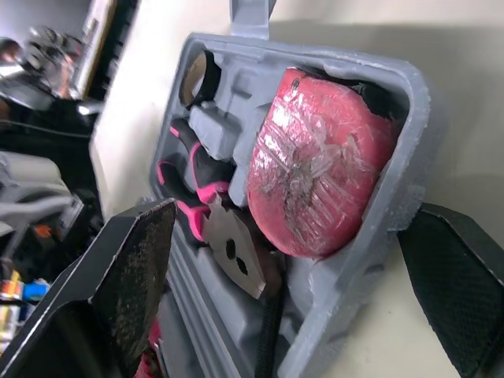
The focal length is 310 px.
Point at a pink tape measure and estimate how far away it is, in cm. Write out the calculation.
Position in the image: (314, 165)
Edges: (280, 249), (348, 88)
Size in pixels = sqrt((348 - 280)^2 + (249 - 88)^2) = 175 px
Physical size: about 5.3 cm
Depth = focal length * physical size / size in pixels = 310 * 5.3 / 175 = 9.4 cm
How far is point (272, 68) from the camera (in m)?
0.128
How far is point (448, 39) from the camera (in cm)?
9.1
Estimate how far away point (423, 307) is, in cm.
8.0
